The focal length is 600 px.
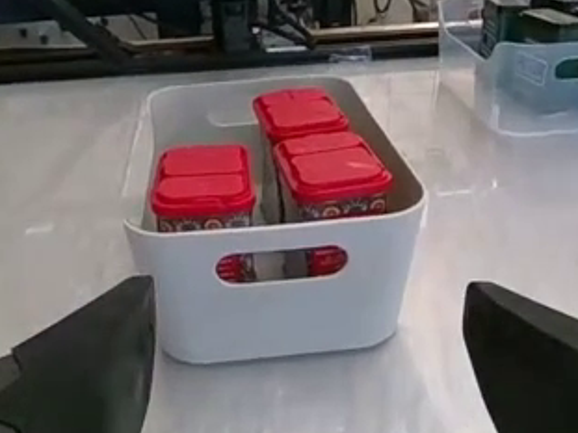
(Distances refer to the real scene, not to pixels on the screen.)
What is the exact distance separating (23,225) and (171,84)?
0.300m

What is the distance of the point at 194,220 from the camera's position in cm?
29.6

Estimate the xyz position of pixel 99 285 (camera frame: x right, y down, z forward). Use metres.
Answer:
(-0.109, 0.039, 0.344)

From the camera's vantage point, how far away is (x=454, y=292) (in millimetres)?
336

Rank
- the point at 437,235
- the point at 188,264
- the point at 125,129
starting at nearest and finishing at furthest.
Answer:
1. the point at 188,264
2. the point at 437,235
3. the point at 125,129

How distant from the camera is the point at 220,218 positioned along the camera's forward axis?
29.8cm

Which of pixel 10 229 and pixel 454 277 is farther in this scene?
pixel 10 229

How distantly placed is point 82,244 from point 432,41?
1.664ft

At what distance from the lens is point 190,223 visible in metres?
0.297

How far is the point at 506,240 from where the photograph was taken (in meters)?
0.379

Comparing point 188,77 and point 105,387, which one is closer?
point 105,387

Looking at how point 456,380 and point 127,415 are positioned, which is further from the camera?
point 456,380

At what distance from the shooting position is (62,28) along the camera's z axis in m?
0.732

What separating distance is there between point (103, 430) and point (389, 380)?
220 millimetres

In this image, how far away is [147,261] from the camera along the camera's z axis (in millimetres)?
260

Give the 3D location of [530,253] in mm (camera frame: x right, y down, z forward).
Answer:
(142, 22, 367)

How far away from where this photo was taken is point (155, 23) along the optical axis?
739 mm

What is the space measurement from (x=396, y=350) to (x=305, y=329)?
0.157 ft

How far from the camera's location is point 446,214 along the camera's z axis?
0.406 meters

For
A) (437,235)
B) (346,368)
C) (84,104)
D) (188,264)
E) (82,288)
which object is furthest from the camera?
(84,104)

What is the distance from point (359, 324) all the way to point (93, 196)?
23.8 centimetres

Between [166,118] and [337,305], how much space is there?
0.209 meters

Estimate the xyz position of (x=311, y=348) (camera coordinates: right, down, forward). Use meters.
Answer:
(0.010, 0.063, 0.293)
